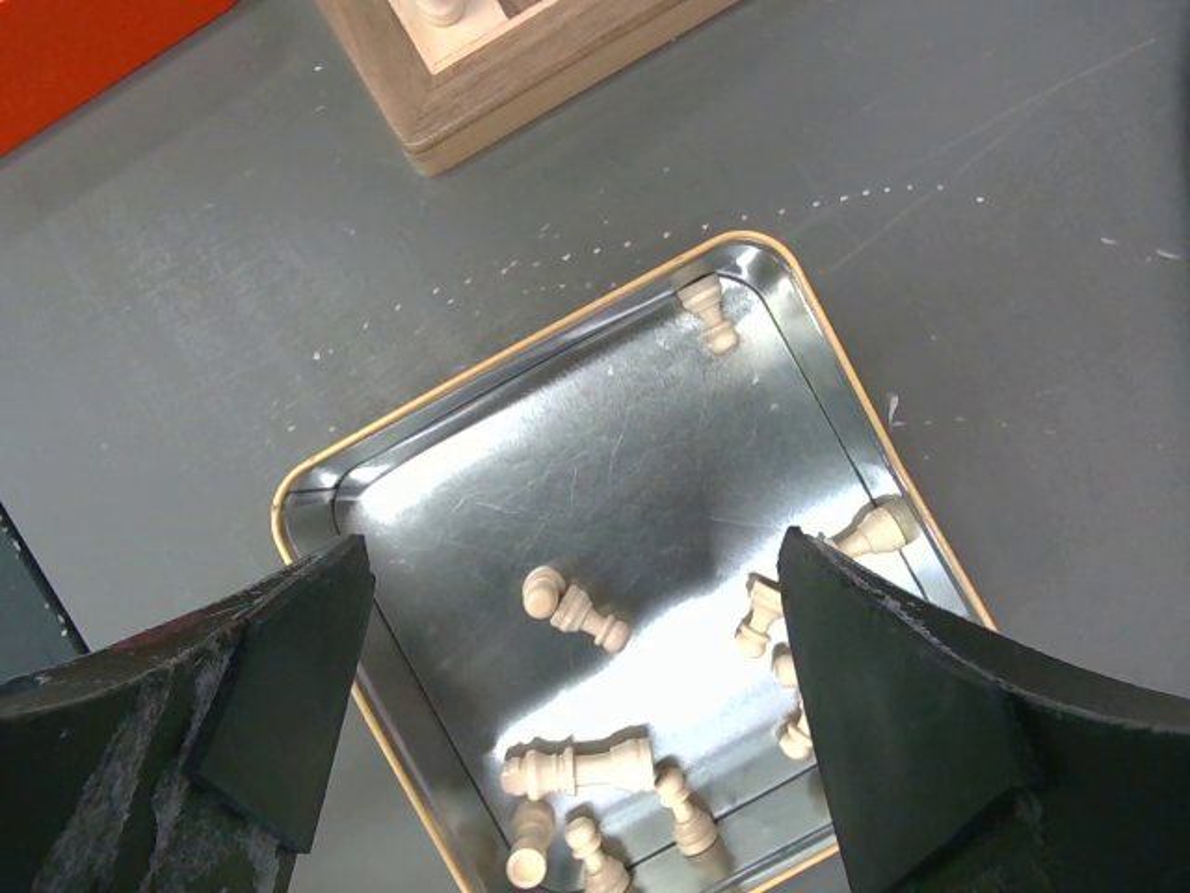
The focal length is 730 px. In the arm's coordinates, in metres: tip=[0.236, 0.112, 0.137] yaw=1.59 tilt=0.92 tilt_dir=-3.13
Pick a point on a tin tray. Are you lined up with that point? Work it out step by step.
Tin tray: at (634, 460)
Spot straight below the gripper: (575, 520)
Error right in the image ~ 0.021 m
Error up in the image ~ 0.023 m
Image right, in the arm's axes = (cos(yaw), sin(yaw)) = (cos(1.59), sin(1.59)) = (-0.019, 1.000)
Image up, in the arm's axes = (-sin(yaw), cos(yaw)) = (-1.000, -0.019)
Move = error right * image right + error up * image up = 0.021 * (-0.019, 1.000) + 0.023 * (-1.000, -0.019) = (-0.023, 0.021) m
Target = tip + move = (0.236, 0.112) + (-0.023, 0.021) = (0.213, 0.133) m
Length of the move = sqrt((-0.023)**2 + 0.021**2) = 0.031 m
Lined up (within 0.02 m)? 0.031 >= 0.02, so no
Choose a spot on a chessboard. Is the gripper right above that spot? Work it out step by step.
Chessboard: at (460, 73)
Spot straight below the gripper: (575, 520)
Error right in the image ~ -0.042 m
Error up in the image ~ 0.158 m
Image right, in the arm's axes = (cos(yaw), sin(yaw)) = (cos(1.59), sin(1.59)) = (-0.019, 1.000)
Image up, in the arm's axes = (-sin(yaw), cos(yaw)) = (-1.000, -0.019)
Move = error right * image right + error up * image up = -0.042 * (-0.019, 1.000) + 0.158 * (-1.000, -0.019) = (-0.157, -0.045) m
Target = tip + move = (0.236, 0.112) + (-0.157, -0.045) = (0.079, 0.067) m
Length of the move = sqrt((-0.157)**2 + (-0.045)**2) = 0.163 m
Lined up (within 0.02 m)? 0.163 >= 0.02, so no
